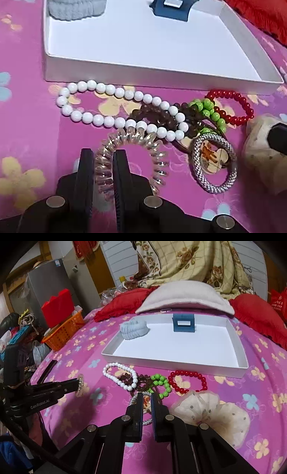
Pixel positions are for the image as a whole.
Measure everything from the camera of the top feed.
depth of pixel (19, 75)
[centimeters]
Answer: 19.6 cm.
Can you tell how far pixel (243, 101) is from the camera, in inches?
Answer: 11.7 in.
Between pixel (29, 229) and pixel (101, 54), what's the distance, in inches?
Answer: 8.5 in.
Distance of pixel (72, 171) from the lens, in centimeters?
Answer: 17.0 cm.
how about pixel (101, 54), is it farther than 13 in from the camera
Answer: Nope.
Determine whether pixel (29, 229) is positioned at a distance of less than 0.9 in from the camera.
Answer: Nope.
